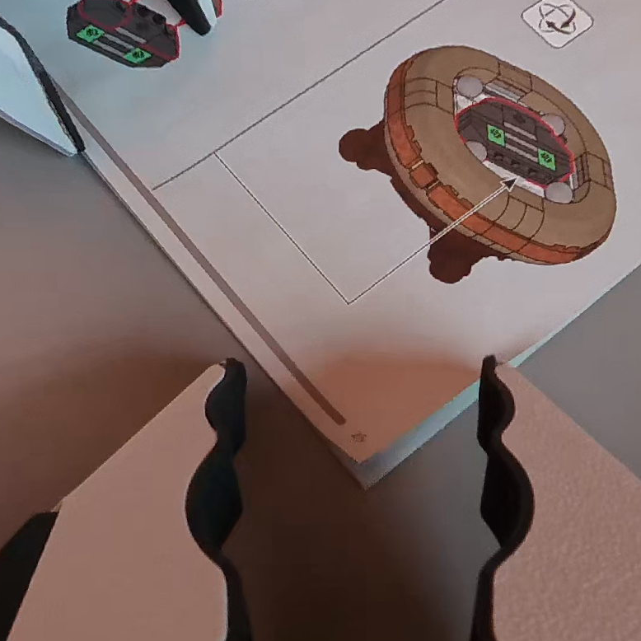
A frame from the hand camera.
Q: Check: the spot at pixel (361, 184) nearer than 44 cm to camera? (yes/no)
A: yes
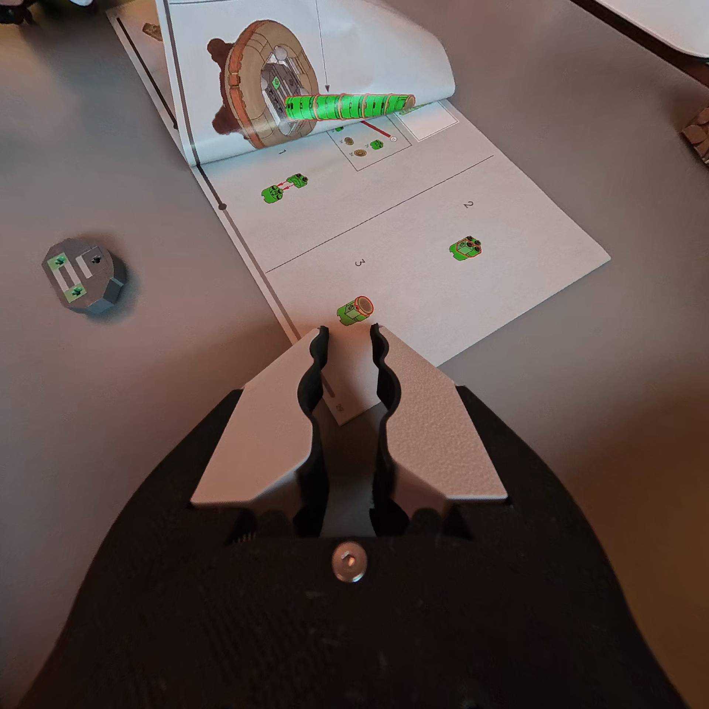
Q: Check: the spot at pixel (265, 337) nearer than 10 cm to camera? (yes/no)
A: no
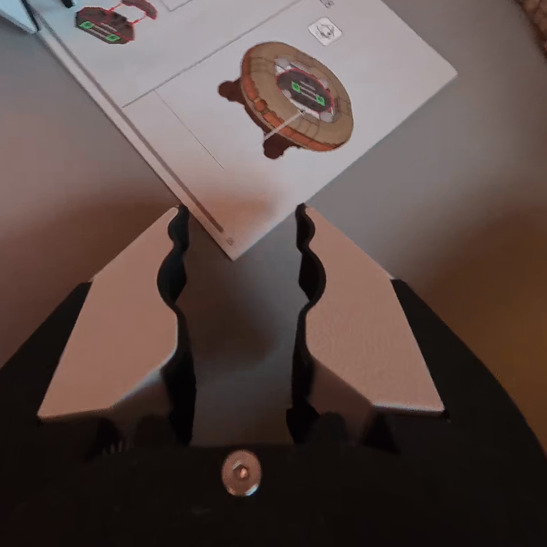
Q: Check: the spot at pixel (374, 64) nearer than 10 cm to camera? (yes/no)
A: no
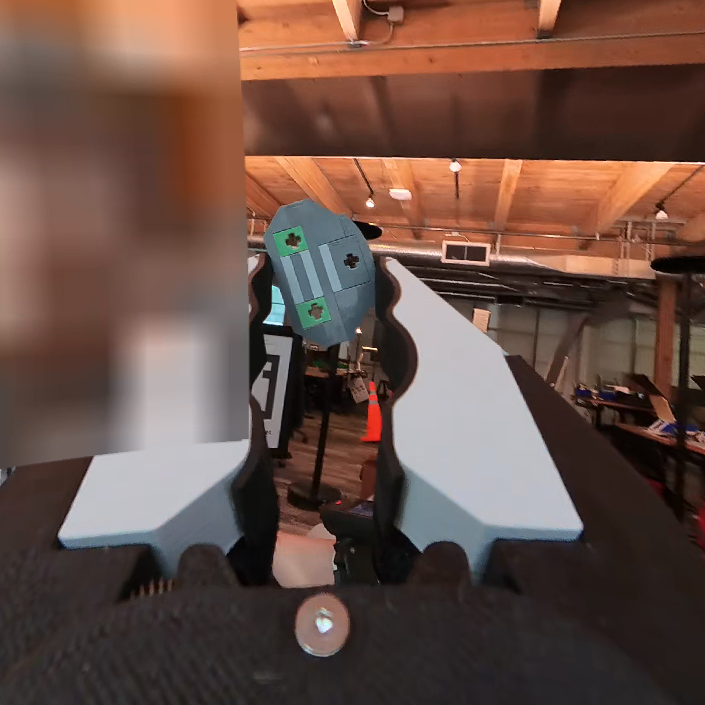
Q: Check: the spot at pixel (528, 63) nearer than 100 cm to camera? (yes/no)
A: no
